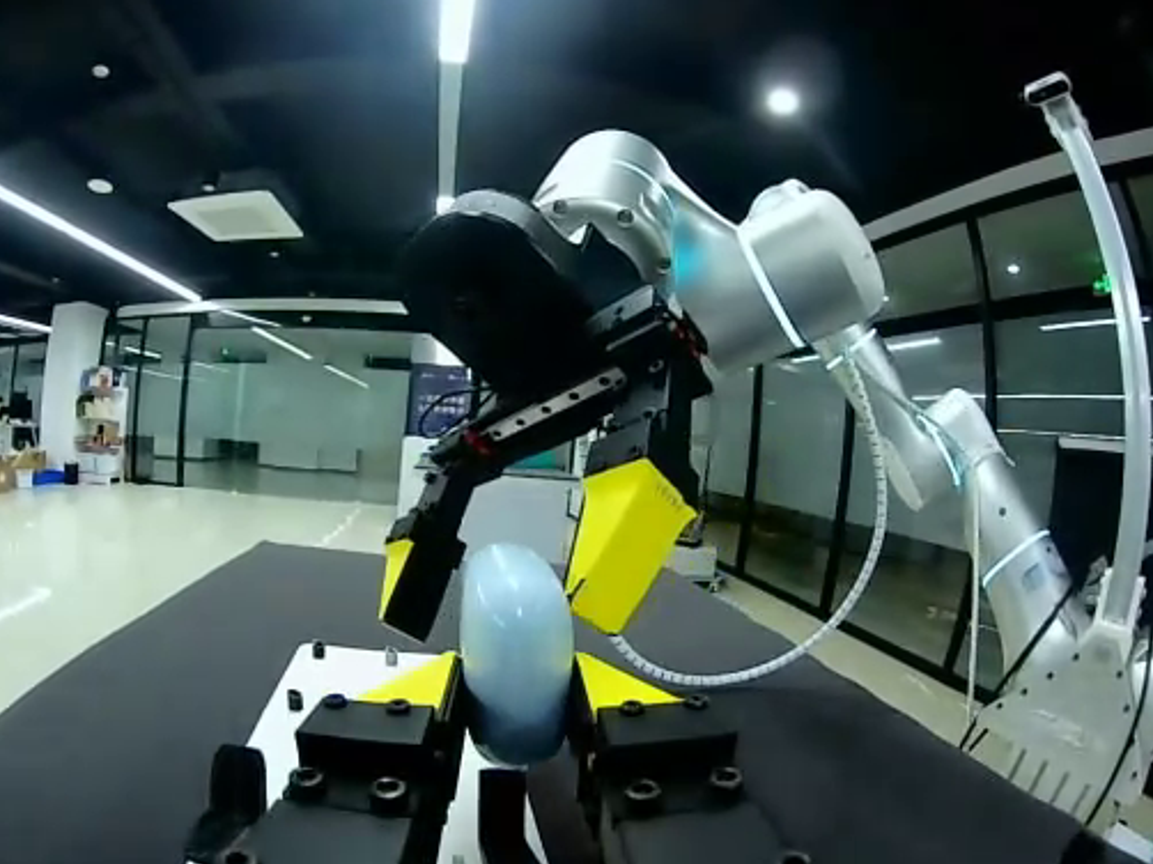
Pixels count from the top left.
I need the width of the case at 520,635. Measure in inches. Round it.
I'd estimate 1 inch.
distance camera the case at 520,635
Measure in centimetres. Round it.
Close to 10 centimetres.
